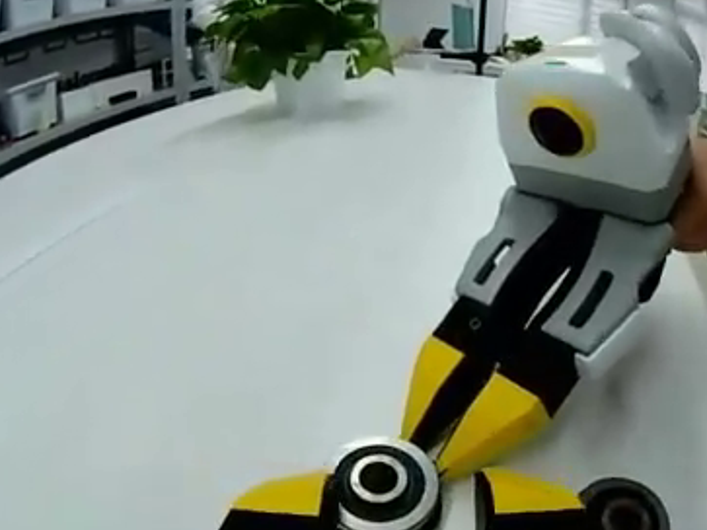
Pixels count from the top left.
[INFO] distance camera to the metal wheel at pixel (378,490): 12 centimeters
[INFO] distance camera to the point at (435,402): 15 centimeters
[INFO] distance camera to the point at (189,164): 52 centimeters
